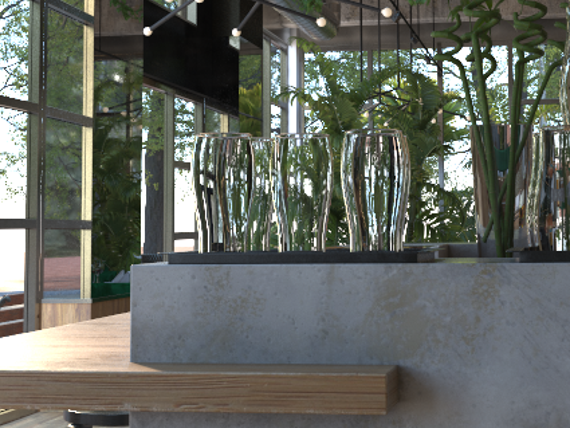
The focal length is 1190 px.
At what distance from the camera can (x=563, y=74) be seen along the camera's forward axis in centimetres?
184

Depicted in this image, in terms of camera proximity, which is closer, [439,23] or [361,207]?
[361,207]

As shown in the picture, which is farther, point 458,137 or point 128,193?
point 458,137

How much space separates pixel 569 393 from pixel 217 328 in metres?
0.54

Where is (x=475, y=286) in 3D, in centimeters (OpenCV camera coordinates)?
(29, 11, 178)

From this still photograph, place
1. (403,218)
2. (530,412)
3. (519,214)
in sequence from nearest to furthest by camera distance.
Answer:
(530,412), (403,218), (519,214)

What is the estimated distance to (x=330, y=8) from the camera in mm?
14590

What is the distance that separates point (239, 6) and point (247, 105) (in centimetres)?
107

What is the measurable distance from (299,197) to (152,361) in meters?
0.34

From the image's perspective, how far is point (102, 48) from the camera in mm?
8677

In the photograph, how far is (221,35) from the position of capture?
12.5 m

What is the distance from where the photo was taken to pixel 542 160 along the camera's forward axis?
72.4 inches

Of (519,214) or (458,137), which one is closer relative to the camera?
(519,214)

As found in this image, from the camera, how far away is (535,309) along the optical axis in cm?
176

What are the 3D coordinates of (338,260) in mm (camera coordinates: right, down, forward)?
(84, 71, 1843)

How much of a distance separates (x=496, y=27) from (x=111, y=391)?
1477 centimetres

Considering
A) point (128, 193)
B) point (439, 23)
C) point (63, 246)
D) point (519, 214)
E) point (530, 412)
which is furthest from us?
point (439, 23)

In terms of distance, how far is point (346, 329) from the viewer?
1822mm

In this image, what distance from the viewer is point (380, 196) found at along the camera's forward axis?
1.84 metres

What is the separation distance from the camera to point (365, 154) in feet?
6.04

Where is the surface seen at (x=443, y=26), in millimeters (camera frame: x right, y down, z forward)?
(2165, -2572, 16091)

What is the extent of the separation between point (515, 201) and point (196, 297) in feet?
6.37

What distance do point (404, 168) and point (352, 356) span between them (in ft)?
0.99
